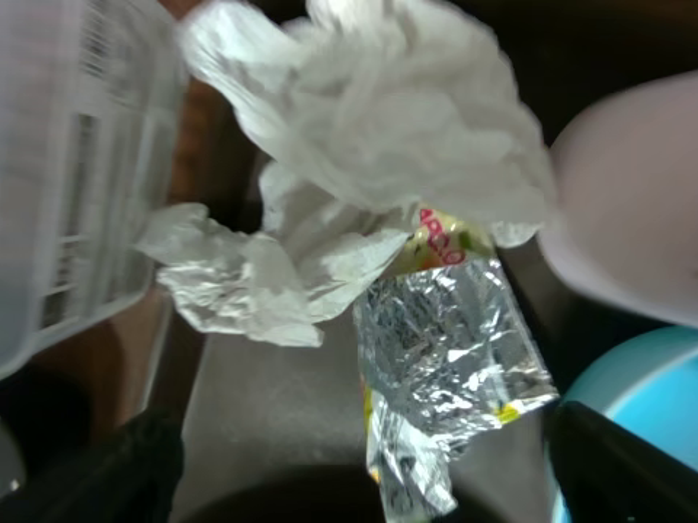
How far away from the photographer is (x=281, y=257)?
123mm

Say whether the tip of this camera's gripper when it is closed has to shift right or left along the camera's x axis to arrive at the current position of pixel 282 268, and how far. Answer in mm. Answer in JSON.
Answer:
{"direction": "left", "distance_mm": 18}

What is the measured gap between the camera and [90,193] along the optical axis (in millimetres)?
125

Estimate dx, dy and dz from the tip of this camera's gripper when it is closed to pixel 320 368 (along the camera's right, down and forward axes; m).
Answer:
(-0.012, 0.007, 0.085)

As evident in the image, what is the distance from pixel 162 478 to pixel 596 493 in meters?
0.07

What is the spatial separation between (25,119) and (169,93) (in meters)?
0.07

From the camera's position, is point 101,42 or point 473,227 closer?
point 101,42

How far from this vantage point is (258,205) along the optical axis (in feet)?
0.57

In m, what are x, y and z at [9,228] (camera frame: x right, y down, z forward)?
(-0.070, -0.007, 0.099)

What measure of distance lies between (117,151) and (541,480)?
18.5 cm

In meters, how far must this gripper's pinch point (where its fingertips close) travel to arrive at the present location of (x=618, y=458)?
0.05

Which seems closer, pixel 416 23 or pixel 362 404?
pixel 416 23

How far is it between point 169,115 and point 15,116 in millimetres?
69

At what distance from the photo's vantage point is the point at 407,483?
12.8cm

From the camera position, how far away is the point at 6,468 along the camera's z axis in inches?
7.77

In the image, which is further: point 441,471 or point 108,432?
point 108,432

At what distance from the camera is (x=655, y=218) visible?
0.10 meters

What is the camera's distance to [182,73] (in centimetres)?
16.1

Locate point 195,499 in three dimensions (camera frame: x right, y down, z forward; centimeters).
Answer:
(-6.2, 9.7, 19.2)

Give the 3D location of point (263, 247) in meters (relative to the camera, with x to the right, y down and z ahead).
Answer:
(-0.022, -0.004, 0.124)

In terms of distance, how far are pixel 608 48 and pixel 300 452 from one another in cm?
18.4

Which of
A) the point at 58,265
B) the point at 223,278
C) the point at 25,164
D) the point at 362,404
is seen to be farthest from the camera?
the point at 362,404

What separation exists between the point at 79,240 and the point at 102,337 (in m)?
0.08

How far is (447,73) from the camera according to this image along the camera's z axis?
133 mm

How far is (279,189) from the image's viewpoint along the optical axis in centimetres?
15.9

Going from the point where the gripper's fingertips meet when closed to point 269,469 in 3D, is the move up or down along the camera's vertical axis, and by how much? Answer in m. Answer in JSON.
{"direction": "down", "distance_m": 0.049}

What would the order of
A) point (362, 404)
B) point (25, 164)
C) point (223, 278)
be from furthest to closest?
1. point (362, 404)
2. point (223, 278)
3. point (25, 164)
